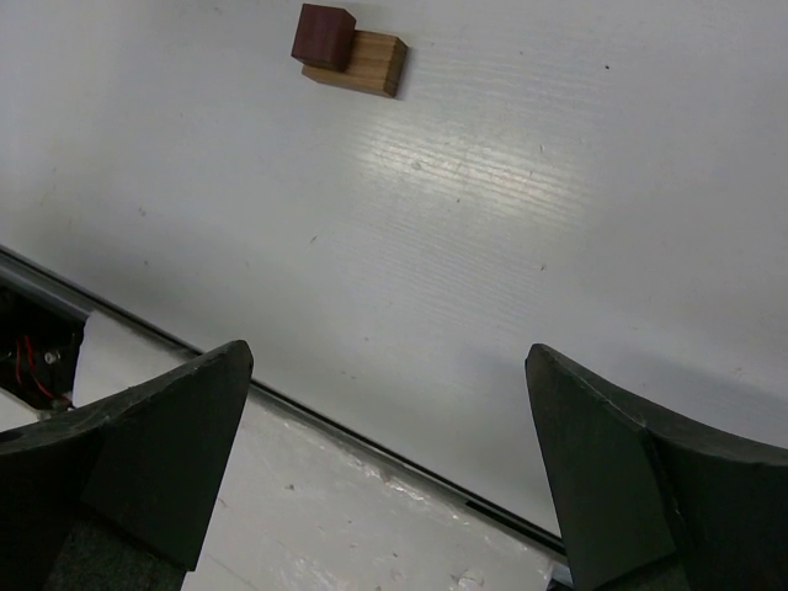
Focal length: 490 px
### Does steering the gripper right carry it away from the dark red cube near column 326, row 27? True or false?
true

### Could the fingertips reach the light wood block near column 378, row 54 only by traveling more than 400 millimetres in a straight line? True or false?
false

